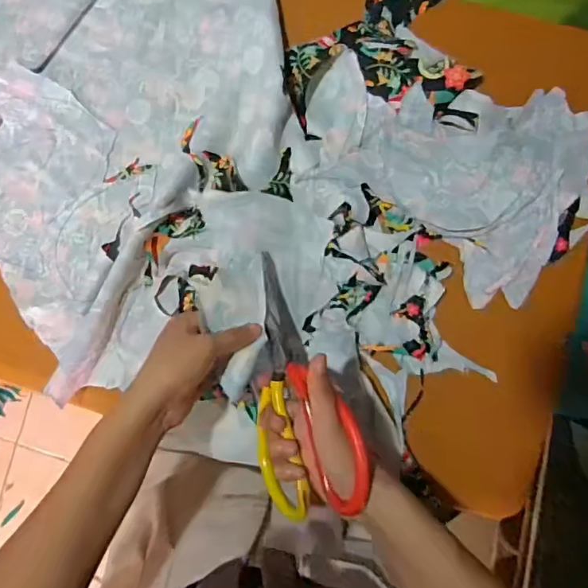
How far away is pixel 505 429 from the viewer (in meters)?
0.48

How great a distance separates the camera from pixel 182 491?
51.4 centimetres

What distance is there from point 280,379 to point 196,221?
169 mm

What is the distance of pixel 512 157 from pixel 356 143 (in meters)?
0.14

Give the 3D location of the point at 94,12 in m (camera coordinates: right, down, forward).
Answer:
(-0.212, -0.298, 0.470)

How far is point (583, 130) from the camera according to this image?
18.52 inches

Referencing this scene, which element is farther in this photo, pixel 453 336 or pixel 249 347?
pixel 453 336

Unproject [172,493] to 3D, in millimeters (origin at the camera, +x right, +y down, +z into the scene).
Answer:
(-120, 186, 506)

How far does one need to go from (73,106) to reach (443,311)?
1.385 ft

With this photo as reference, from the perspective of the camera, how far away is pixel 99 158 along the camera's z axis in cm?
47.7

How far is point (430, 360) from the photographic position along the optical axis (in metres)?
0.48

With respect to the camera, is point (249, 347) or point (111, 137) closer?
point (249, 347)

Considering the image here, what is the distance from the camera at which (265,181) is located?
464 millimetres

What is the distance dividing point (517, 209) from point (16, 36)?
529 mm

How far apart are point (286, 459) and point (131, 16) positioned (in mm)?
453

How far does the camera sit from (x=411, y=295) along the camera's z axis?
47.7cm

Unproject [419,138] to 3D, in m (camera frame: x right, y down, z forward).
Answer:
(0.118, -0.151, 0.461)

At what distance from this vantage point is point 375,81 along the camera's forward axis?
1.478 feet

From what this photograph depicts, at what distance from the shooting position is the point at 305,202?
1.549 feet

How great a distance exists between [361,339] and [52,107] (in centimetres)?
38.9
